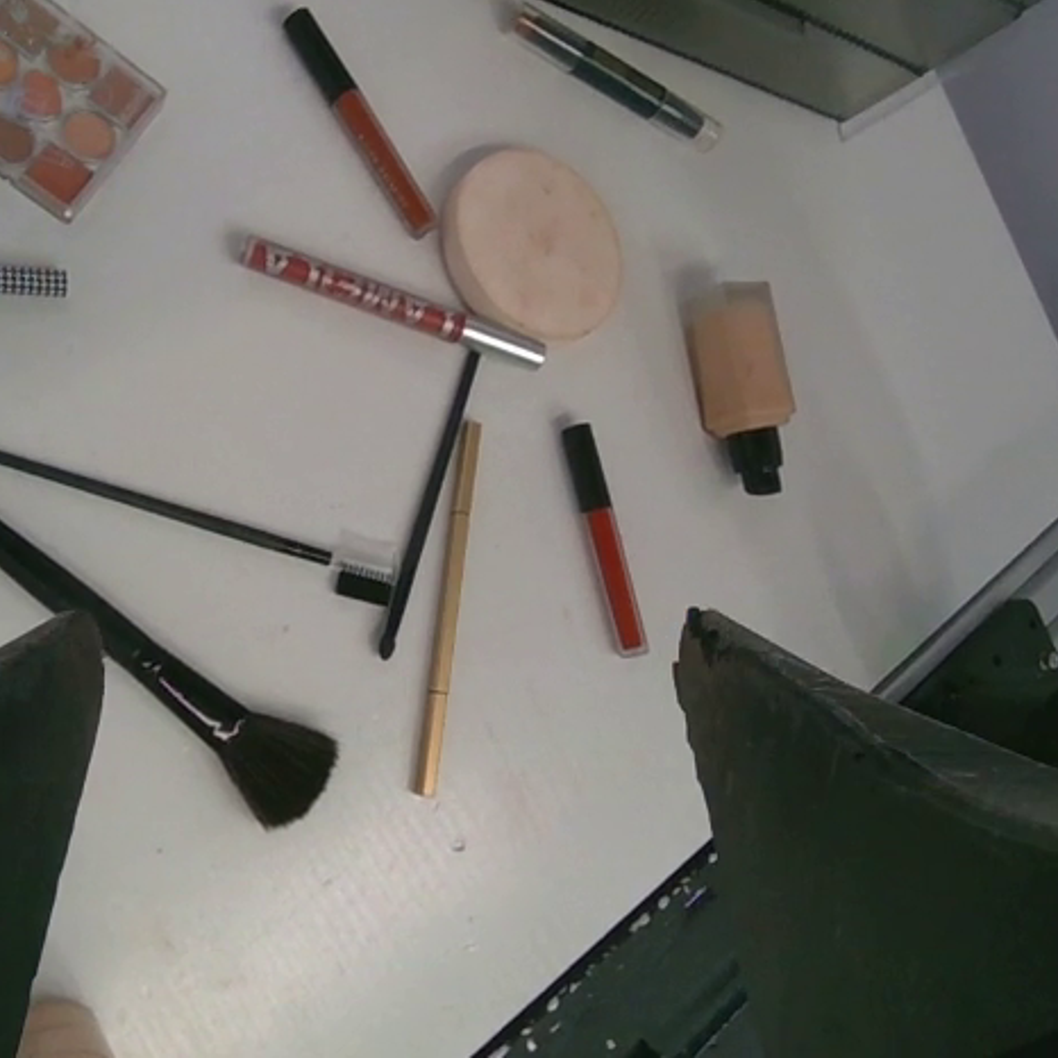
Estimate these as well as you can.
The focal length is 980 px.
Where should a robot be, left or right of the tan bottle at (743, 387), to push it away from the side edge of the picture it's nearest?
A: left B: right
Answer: B
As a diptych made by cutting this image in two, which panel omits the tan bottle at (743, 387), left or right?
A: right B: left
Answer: B
